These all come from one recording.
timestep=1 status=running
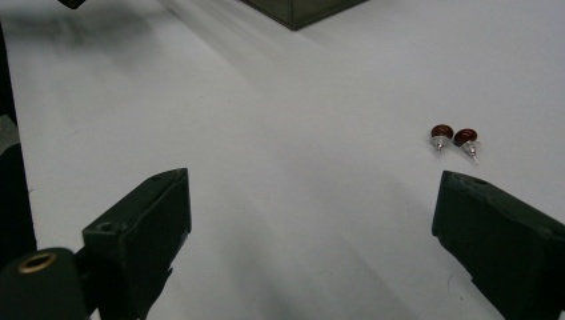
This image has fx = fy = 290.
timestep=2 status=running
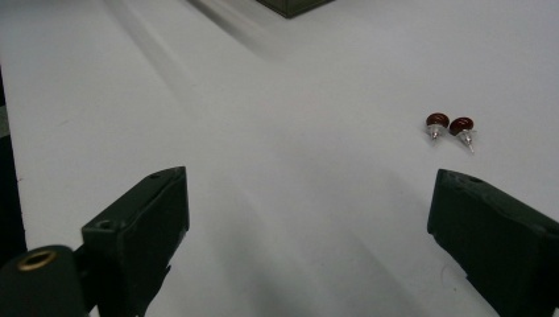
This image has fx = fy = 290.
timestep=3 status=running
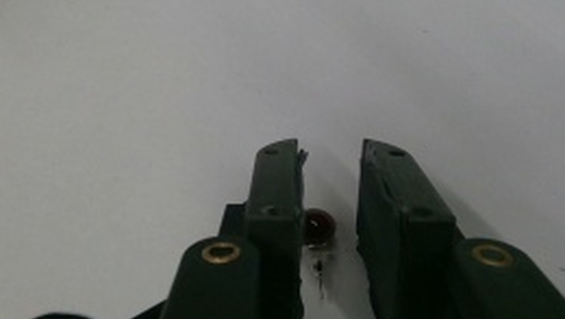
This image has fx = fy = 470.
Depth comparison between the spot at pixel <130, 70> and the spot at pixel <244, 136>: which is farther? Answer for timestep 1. That's the spot at pixel <130, 70>.
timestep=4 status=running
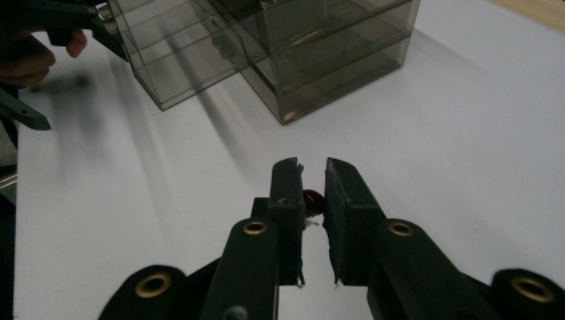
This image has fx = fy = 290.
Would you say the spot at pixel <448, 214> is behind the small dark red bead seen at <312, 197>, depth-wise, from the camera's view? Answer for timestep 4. Yes.
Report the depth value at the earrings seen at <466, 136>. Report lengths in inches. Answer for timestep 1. About 6.1 inches from the camera.
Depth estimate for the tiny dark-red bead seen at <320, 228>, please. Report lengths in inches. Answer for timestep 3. Maybe 3.7 inches.
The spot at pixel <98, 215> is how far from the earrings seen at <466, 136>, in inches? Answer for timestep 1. Somewhere around 8.0 inches.
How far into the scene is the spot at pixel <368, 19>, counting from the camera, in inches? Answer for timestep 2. Close to 9.5 inches.
